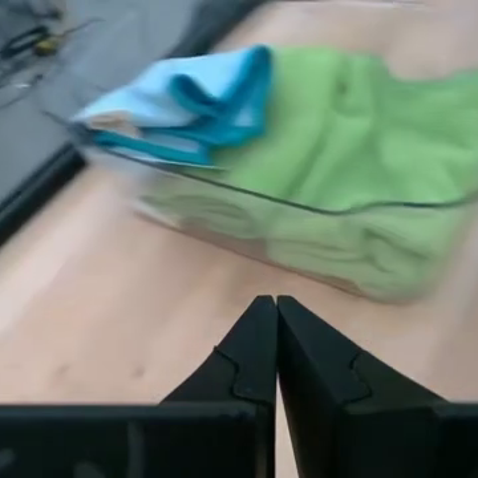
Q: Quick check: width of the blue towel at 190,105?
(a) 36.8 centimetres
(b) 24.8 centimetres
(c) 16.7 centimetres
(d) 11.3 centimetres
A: d
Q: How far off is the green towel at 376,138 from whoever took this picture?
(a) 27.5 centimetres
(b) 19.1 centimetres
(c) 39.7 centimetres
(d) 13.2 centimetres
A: a
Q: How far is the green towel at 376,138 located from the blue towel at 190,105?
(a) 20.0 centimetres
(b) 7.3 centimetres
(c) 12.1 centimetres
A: c
